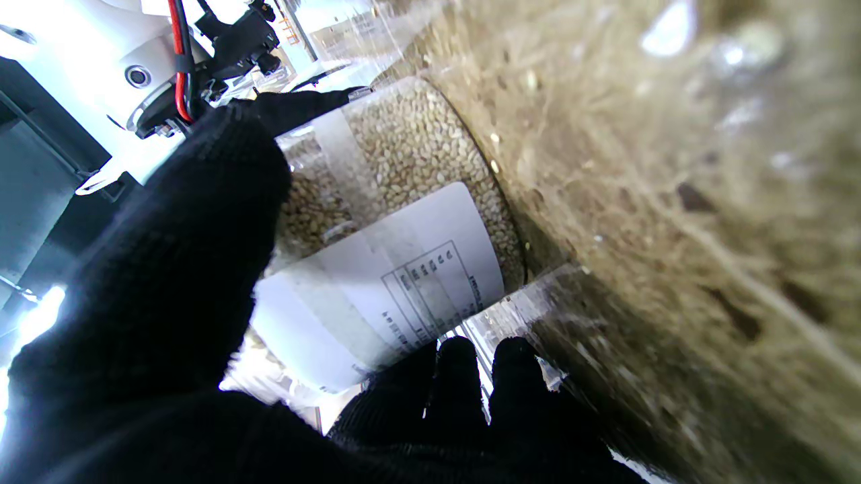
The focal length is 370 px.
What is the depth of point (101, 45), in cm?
21.2
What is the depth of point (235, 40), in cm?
23.5
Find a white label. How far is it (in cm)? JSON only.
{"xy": [368, 298], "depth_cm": 8.9}
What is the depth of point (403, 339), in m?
0.099
